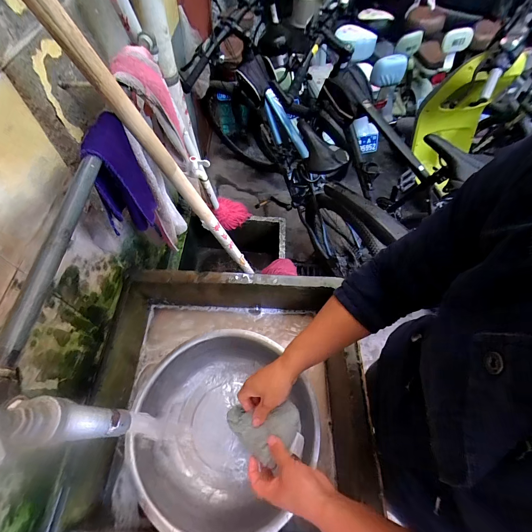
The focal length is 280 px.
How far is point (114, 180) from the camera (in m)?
0.401
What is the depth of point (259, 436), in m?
0.430
